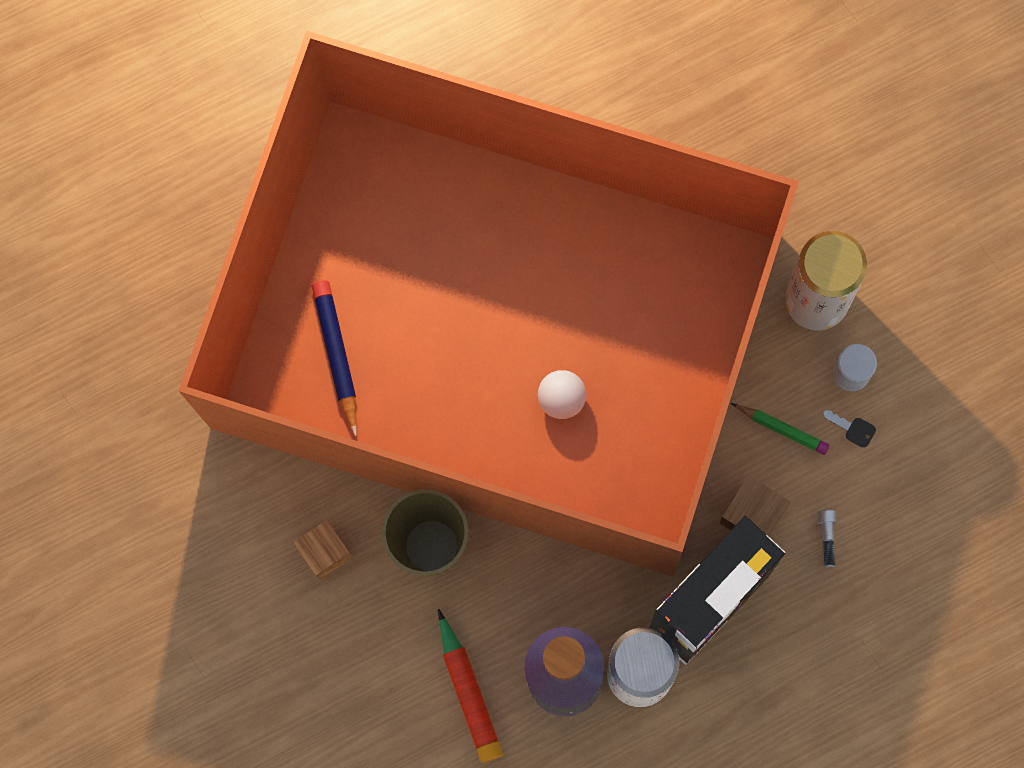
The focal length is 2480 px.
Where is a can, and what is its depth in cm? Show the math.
Pixel: (642, 666)
Opposite edges: (609, 658), (676, 675)
Span in the image = sqrt((676 - 609)^2 + (675 - 658)^2) = 69 px
Physical span: about 5.2 cm
Depth = focal length * physical span / span in the image = 2480 * 5.2 / 69 = 186.9 cm
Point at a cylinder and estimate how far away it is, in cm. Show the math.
Pixel: (854, 367)
Opposite edges: (844, 389), (865, 346)
Span in the image = sqrt((865 - 844)^2 + (389 - 346)^2) = 48 px
Physical span: about 4.0 cm
Depth = focal length * physical span / span in the image = 2480 * 4.0 / 48 = 206.7 cm
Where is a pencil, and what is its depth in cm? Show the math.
Pixel: (784, 429)
Opposite edges: (730, 403), (826, 449)
Span in the image = sqrt((826 - 730)^2 + (449 - 403)^2) = 106 px
Physical span: about 8.7 cm
Depth = focal length * physical span / span in the image = 2480 * 8.7 / 106 = 203.5 cm
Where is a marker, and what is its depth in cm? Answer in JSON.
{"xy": [335, 350], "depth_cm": 204.0}
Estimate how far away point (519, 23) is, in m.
2.107
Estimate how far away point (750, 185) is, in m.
1.935
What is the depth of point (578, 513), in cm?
185.7
